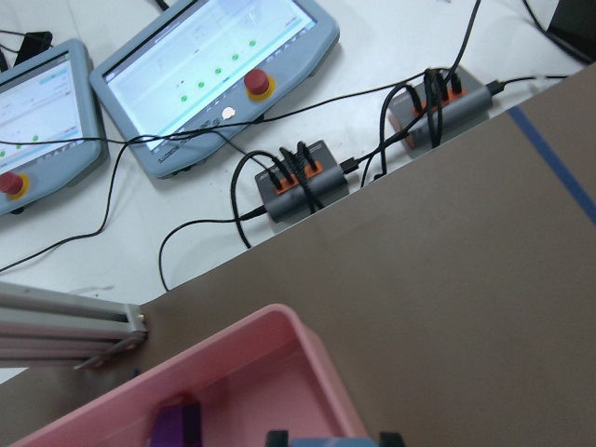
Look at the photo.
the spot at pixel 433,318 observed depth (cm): 33.0
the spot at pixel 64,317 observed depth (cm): 29.2
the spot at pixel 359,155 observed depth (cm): 49.8
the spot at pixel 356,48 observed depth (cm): 54.2
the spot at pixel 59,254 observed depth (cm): 56.6
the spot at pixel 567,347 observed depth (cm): 30.4
